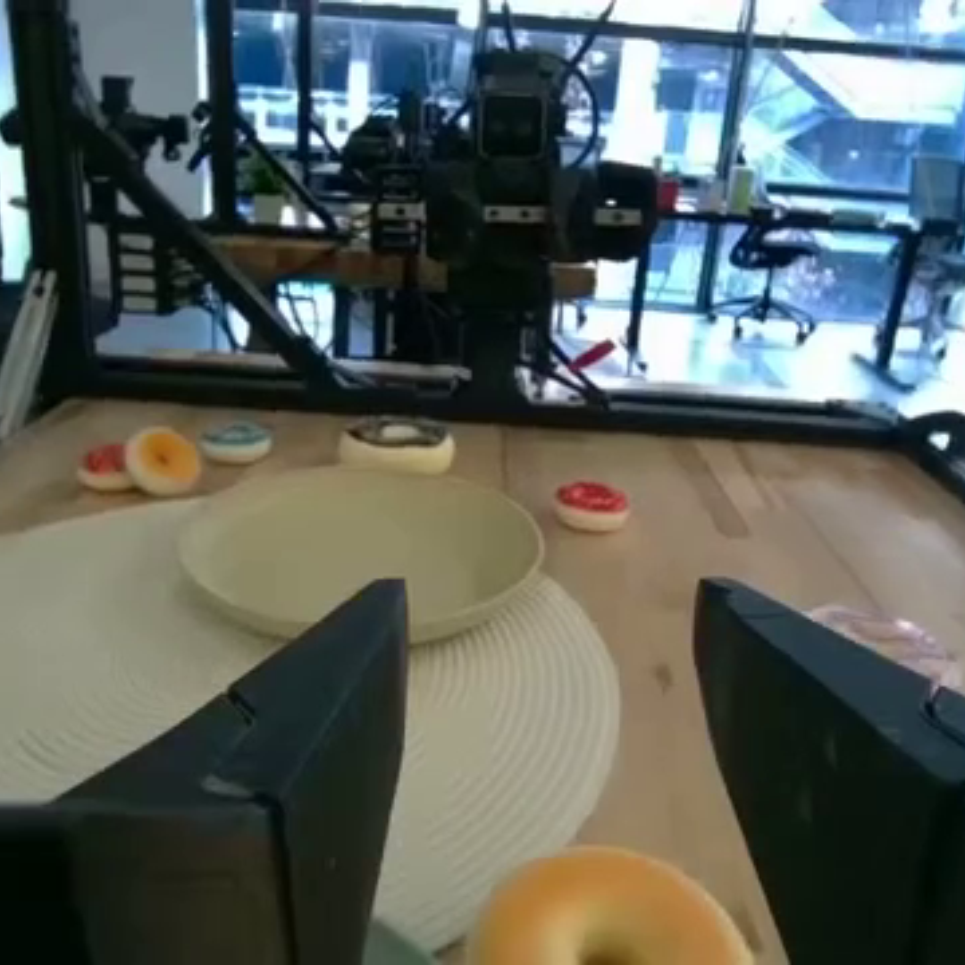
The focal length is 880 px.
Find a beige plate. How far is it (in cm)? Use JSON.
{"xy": [314, 532], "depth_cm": 52.3}
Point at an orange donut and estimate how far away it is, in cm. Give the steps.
Position in the image: (164, 465)
Opposite edges: (127, 461), (202, 461)
Apparent size = 202 - 127 = 75 px
Physical size ≈ 4.7 cm
Distance from the camera = focal length × physical size / apparent size = 880 × 4.7 / 75 = 55.1 cm
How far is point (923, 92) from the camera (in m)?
3.842
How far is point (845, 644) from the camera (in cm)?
8.8
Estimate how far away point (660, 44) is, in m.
3.816
